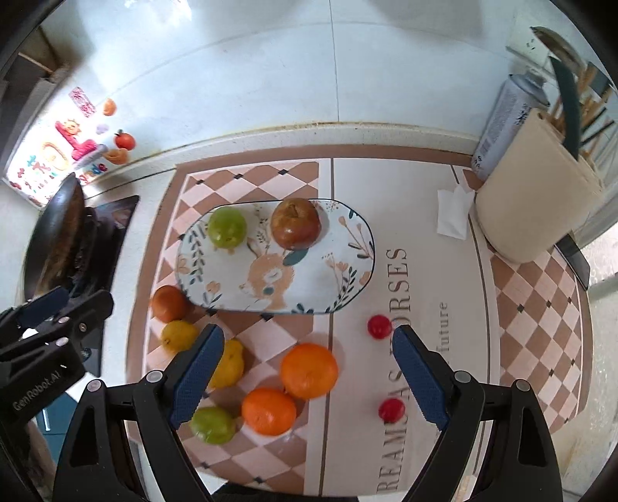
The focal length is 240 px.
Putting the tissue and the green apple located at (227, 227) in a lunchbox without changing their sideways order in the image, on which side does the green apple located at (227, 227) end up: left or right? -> left
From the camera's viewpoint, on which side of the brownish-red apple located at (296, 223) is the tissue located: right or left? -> right
